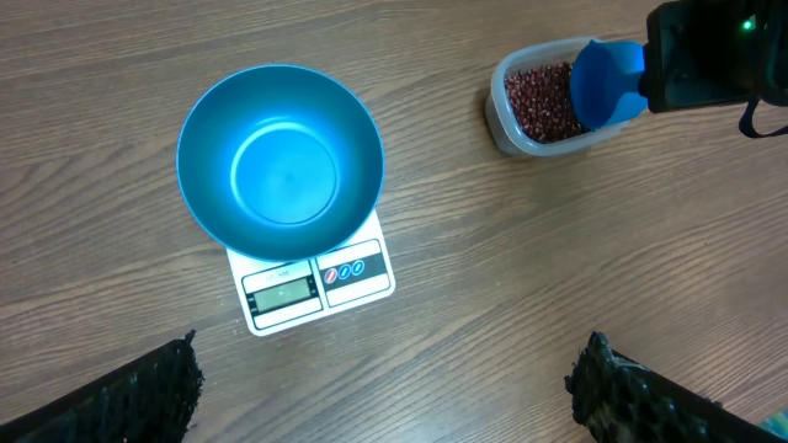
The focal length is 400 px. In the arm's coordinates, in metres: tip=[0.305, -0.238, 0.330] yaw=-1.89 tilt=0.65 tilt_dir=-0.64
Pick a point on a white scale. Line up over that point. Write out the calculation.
White scale: at (313, 282)
Spot straight below the gripper: (321, 302)
Offset right in the picture ≈ -0.009 m
Offset up in the picture ≈ 0.020 m
Picture right, in the arm's axes = (cos(yaw), sin(yaw)) = (cos(-1.89), sin(-1.89)) = (-0.314, -0.949)
Picture up, in the arm's axes = (-sin(yaw), cos(yaw)) = (0.949, -0.314)
Move = offset right * picture right + offset up * picture up = -0.009 * (-0.314, -0.949) + 0.020 * (0.949, -0.314) = (0.022, 0.002) m
Target = tip + move = (0.305, -0.238) + (0.022, 0.002) = (0.327, -0.236) m
Length of the move = sqrt(0.022^2 + 0.002^2) = 0.022 m
Lined up before moving (within 0.02 m)? 0.022 >= 0.02, so no
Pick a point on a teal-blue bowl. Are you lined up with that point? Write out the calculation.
Teal-blue bowl: at (280, 160)
Spot straight below the gripper: (321, 302)
Offset right in the picture ≈ -0.047 m
Offset up in the picture ≈ 0.138 m
Picture right, in the arm's axes = (cos(yaw), sin(yaw)) = (cos(-1.89), sin(-1.89)) = (-0.314, -0.949)
Picture up, in the arm's axes = (-sin(yaw), cos(yaw)) = (0.949, -0.314)
Move = offset right * picture right + offset up * picture up = -0.047 * (-0.314, -0.949) + 0.138 * (0.949, -0.314) = (0.146, 0.001) m
Target = tip + move = (0.305, -0.238) + (0.146, 0.001) = (0.451, -0.237) m
Length of the move = sqrt(0.146^2 + 0.001^2) = 0.146 m
Lined up (within 0.02 m)? 0.146 >= 0.02, so no
